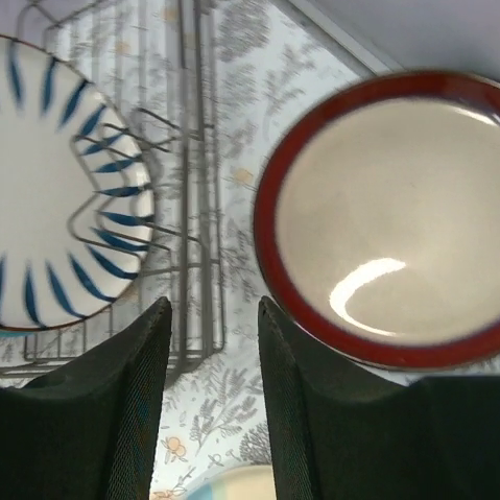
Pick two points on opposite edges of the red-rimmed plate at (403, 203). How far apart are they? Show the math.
True span ≈ 19.7 cm
Edges: (402, 73), (402, 367)
Span in the image = 367 - 73 = 294 px
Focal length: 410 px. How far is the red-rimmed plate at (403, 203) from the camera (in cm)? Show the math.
Depth = focal length × true span / span in the image = 410 × 19.7 / 294 = 27.5 cm
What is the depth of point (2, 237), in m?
0.252
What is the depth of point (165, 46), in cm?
39.3
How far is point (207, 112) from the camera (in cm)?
36.1
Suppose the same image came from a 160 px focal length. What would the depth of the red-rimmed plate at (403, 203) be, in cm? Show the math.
Depth = focal length × true span / span in the image = 160 × 19.7 / 294 = 10.7 cm
